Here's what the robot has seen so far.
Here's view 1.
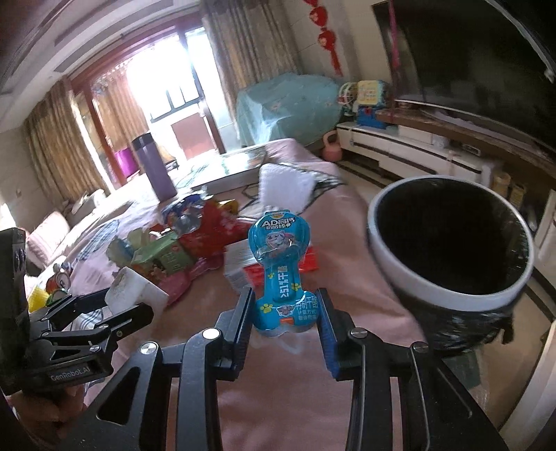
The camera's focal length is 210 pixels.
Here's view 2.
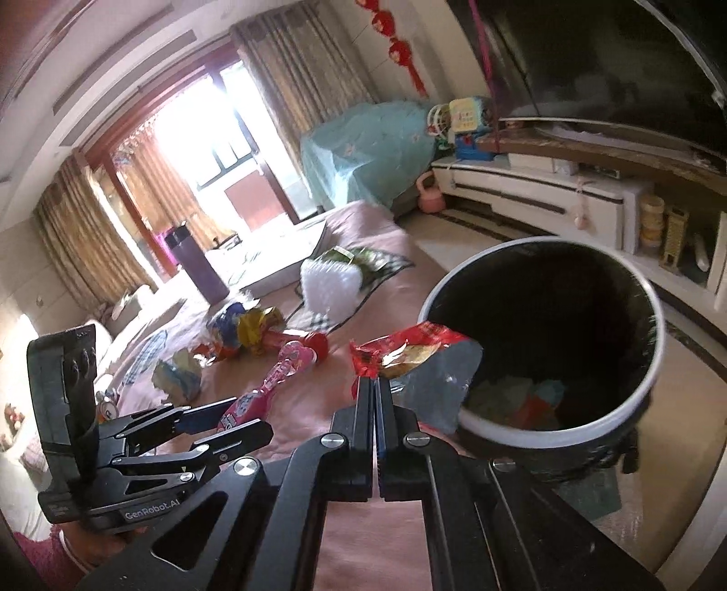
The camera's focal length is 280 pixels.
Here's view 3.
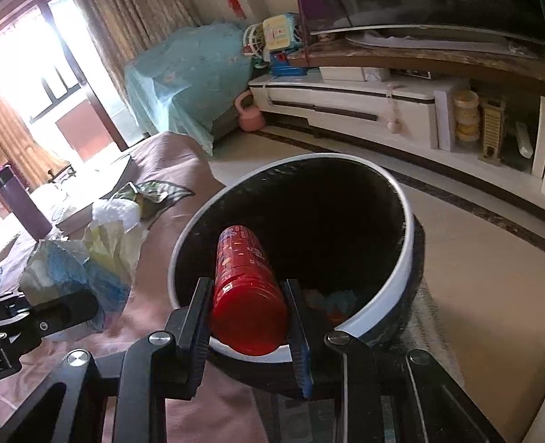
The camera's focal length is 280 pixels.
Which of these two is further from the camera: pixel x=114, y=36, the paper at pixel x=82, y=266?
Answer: Pixel x=114, y=36.
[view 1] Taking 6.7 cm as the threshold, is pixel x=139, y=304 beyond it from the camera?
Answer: Yes.
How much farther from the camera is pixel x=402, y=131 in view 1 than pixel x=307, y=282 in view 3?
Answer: 58.7 cm.
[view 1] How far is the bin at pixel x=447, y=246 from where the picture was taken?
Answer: 25.0 cm.
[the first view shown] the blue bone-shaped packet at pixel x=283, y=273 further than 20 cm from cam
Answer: No.
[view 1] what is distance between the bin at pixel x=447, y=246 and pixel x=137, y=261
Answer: 43.6 cm.
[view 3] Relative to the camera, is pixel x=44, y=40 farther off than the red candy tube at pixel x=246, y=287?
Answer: Yes.
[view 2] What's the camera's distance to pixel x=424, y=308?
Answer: 23.1 cm.
